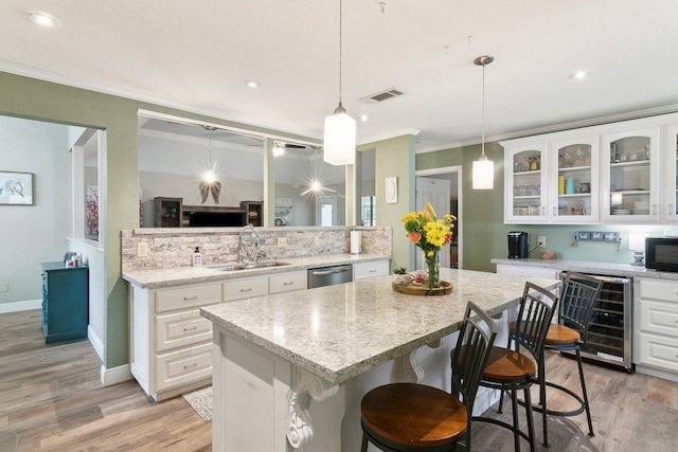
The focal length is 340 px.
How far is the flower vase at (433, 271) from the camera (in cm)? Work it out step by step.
Edges: (432, 251), (432, 287)
Real span ≈ 21.9 cm
Span in pixels = 287 − 251 = 36 px
Distance from the camera = focal length × real span / span in pixels = 340 × 21.9 / 36 = 206.8 cm
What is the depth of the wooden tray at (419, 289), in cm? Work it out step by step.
Edges: (392, 289), (452, 288)
Real span ≈ 35.3 cm
Span in pixels = √((452 − 392)² + (289 − 288)²) = 60 px
Distance from the camera = focal length × real span / span in pixels = 340 × 35.3 / 60 = 200.0 cm
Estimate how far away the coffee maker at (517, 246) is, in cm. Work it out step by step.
Edges: (517, 230), (517, 258)
Real span ≈ 33.1 cm
Span in pixels = 258 − 230 = 28 px
Distance from the camera = focal length × real span / span in pixels = 340 × 33.1 / 28 = 401.9 cm
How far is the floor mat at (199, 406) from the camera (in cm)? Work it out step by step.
Edges: (208, 387), (207, 421)
Real span ≈ 26.0 cm
Span in pixels = √((208 − 207)² + (421 − 387)²) = 34 px
Distance from the camera = focal length × real span / span in pixels = 340 × 26.0 / 34 = 260.0 cm
